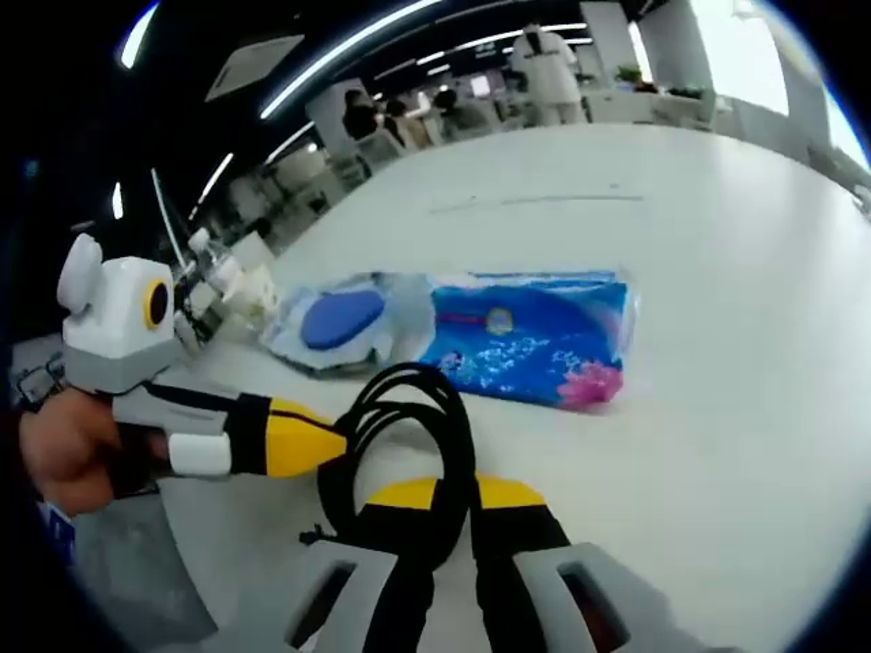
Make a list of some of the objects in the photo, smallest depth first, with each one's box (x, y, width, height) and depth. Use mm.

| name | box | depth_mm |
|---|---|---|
| blue wet wipes package | [419, 271, 217, 138] | 161 |
| clear plastic bottle | [188, 227, 54, 70] | 283 |
| office chair | [357, 129, 46, 45] | 2087 |

